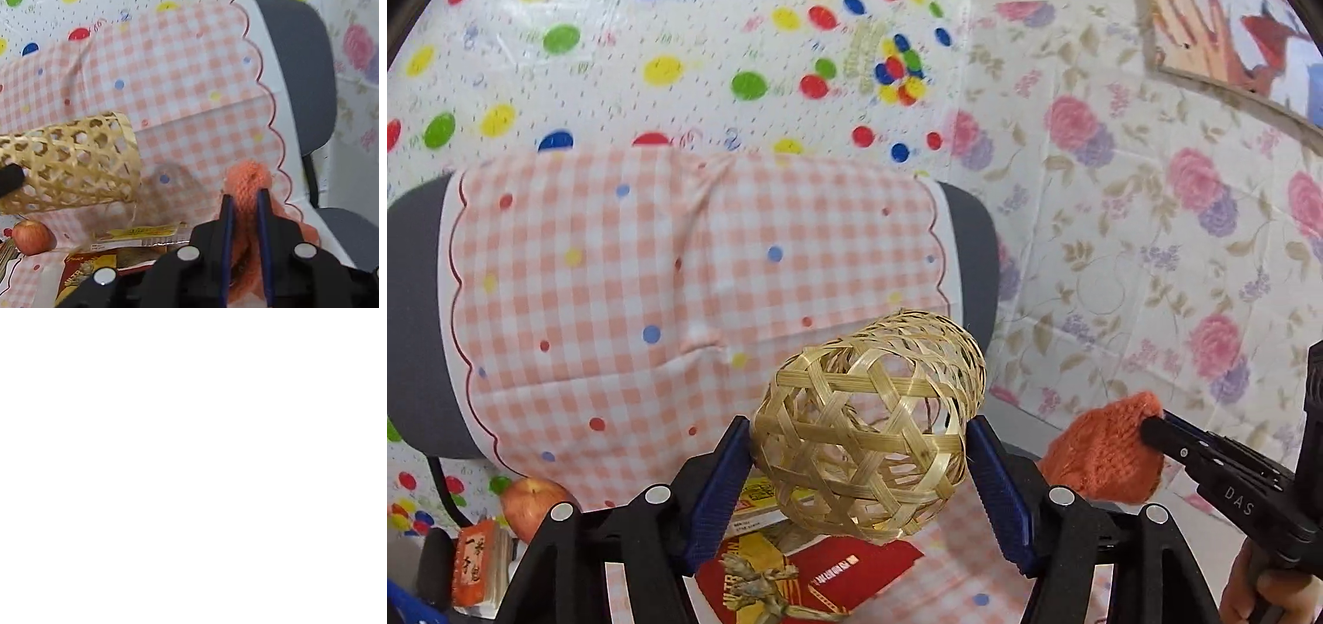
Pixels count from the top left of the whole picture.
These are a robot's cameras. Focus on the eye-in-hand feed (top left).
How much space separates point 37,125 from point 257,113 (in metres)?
0.361

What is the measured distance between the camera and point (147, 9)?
20.11 inches

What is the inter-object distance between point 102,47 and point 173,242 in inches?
12.49

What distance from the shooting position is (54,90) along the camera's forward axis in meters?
0.382

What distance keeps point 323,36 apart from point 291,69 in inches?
3.30

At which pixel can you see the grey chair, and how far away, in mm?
(300,53), 361 mm

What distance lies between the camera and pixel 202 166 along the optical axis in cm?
41.8

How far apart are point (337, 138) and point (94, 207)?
640 mm

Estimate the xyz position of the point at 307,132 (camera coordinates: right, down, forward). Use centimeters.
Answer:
(18.2, -3.2, 38.6)

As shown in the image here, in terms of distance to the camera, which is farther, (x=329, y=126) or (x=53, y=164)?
(x=329, y=126)

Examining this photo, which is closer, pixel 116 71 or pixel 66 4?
pixel 116 71

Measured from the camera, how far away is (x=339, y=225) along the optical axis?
33.9 centimetres

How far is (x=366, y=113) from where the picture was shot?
1.715 ft

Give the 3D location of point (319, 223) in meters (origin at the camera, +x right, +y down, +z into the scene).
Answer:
(0.192, 0.108, 0.361)

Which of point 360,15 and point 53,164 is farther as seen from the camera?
point 360,15

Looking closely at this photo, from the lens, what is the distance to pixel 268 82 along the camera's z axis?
0.374 metres

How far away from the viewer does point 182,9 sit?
1.280ft

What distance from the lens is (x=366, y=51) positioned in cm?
45.9
